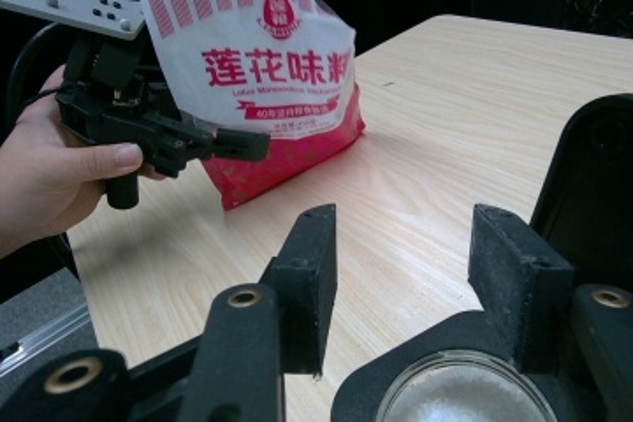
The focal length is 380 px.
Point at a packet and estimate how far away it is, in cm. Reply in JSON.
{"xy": [257, 55], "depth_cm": 25.6}
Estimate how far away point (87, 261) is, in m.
0.343
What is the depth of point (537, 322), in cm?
7.4
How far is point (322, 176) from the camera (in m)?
0.366
